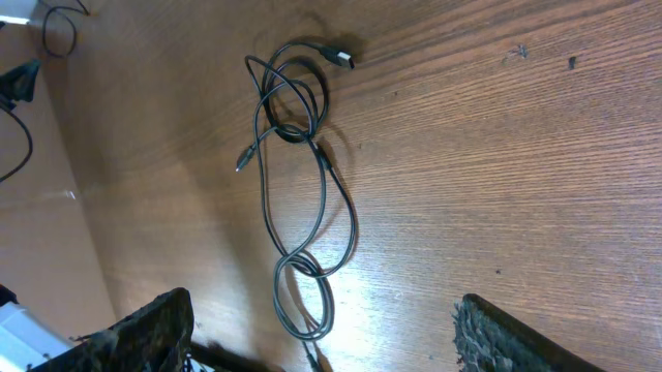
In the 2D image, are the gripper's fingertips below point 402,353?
no
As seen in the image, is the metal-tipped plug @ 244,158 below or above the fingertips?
above
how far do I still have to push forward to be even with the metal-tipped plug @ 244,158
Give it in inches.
11.4 inches
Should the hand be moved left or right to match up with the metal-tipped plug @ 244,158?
left
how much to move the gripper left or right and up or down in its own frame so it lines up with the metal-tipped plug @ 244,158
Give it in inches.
left: 3.8 inches / down: 2.4 inches
